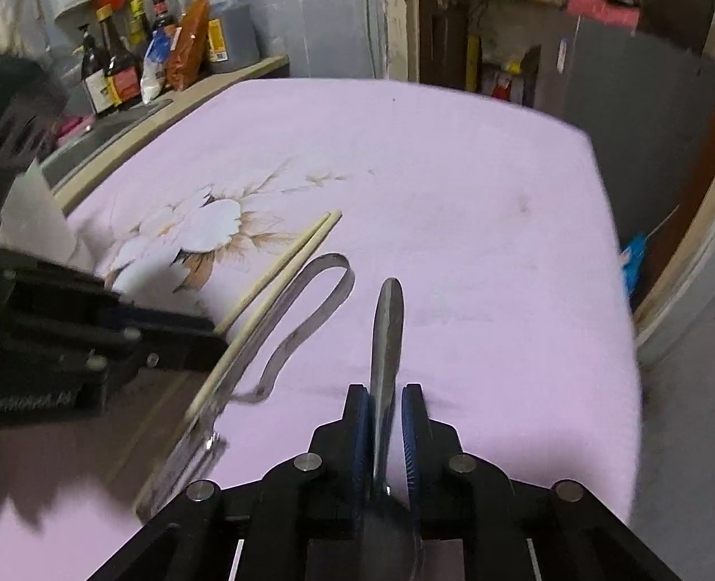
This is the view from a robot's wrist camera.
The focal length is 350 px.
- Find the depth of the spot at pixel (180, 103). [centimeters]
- Somewhere near 46.2 centimeters.
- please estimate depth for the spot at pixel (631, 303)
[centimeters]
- Maybe 77.4 centimeters.
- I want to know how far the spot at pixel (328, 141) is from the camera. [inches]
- Close to 10.5 inches.
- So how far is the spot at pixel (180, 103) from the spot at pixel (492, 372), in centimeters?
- Approximately 59.2 centimeters.
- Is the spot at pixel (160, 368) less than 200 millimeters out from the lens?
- Yes.
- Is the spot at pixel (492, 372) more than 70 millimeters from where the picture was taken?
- Yes.
